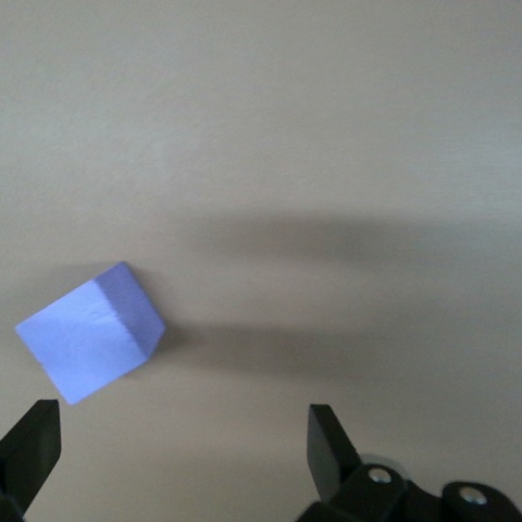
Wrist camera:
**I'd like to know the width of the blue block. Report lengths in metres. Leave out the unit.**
0.079

